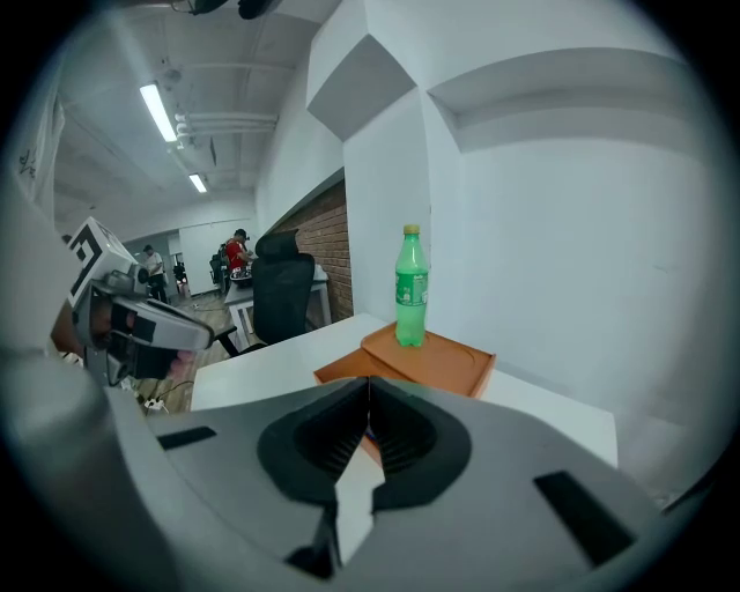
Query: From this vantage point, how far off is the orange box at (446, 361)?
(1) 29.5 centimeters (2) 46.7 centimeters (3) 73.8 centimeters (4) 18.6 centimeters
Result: 1
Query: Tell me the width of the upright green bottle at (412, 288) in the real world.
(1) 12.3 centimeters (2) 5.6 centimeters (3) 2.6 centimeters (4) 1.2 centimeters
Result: 2
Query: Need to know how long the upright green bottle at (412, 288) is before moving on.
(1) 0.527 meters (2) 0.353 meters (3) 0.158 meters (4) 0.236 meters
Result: 4
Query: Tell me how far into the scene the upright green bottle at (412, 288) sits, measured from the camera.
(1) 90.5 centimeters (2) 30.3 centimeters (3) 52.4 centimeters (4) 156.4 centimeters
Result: 2
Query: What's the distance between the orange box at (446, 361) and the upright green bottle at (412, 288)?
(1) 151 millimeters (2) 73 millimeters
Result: 1
